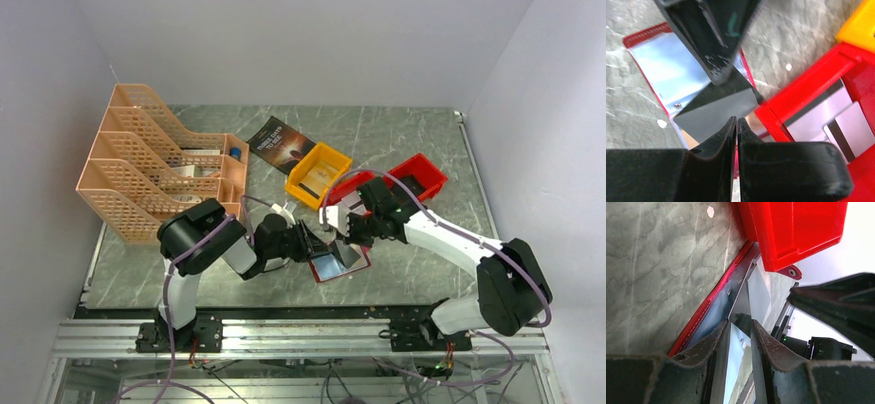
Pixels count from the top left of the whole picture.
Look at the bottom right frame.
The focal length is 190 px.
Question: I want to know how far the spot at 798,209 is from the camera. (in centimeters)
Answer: 17.1 cm

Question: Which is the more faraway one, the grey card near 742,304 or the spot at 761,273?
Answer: The spot at 761,273

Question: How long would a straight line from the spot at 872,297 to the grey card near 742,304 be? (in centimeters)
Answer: 10.8 cm

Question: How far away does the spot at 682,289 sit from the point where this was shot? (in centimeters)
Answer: 10.4 cm

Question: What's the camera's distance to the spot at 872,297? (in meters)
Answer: 0.153 m

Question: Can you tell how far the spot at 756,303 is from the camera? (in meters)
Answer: 0.187 m

